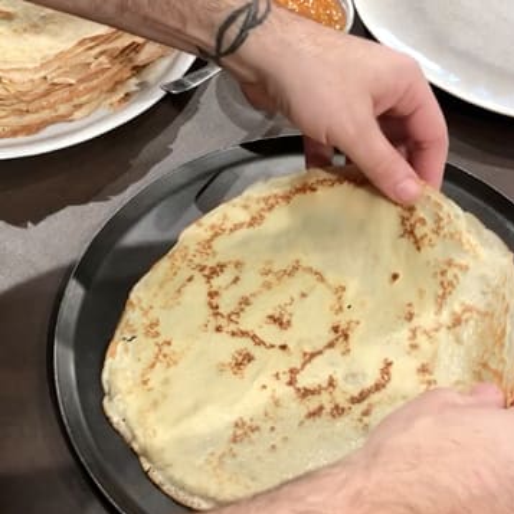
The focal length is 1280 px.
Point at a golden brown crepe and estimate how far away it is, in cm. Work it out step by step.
Position in the image: (304, 331)
Opposite edges: (105, 412), (506, 248)
Span in the image = sqrt((506 - 105)^2 + (412 - 248)^2) = 433 px
Physical span ≈ 27.5 cm
Depth = focal length * physical span / span in the image = 1280 * 27.5 / 433 = 81.3 cm
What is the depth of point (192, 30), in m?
0.839
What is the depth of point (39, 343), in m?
0.857
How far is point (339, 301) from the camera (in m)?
0.827
